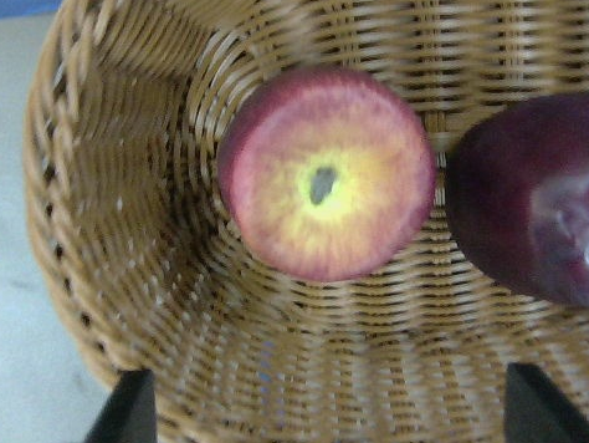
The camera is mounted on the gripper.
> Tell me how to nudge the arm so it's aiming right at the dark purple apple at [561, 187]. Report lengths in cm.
right: 7.6; up: 5.2
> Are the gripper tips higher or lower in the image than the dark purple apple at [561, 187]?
lower
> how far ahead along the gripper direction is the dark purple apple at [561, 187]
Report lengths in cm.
2.6
